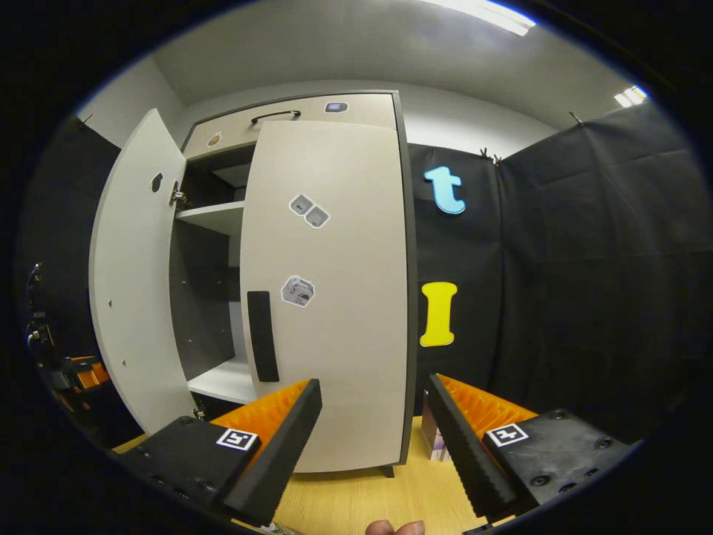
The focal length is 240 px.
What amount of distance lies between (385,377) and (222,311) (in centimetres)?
51.0

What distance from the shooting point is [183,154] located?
387mm

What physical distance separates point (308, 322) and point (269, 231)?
165 mm

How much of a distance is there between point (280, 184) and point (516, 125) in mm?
2752

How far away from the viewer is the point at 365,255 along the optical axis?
367mm

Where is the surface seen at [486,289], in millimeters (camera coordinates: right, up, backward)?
(664, -124, -1085)

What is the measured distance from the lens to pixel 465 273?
107.9 centimetres

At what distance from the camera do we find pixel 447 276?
42.26 inches

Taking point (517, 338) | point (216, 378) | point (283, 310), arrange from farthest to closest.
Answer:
point (517, 338) > point (216, 378) > point (283, 310)

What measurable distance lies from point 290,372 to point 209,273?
1.310ft

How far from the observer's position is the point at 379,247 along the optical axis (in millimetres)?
372

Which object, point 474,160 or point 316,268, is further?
point 474,160

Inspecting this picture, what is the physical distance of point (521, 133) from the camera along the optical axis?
5.475 ft

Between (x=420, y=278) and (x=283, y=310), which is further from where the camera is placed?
(x=420, y=278)

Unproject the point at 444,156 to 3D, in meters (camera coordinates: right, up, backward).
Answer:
(0.464, 0.682, -1.094)

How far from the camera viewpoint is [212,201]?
1.789 ft

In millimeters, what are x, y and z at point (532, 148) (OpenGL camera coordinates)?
(855, 681, -793)

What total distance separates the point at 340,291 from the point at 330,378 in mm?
163

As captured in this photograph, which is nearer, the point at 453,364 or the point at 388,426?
the point at 388,426

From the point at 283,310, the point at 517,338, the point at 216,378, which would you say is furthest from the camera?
the point at 517,338

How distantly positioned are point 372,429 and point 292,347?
0.24m

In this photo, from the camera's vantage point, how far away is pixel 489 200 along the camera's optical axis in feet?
3.62

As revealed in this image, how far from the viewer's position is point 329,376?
13.64 inches
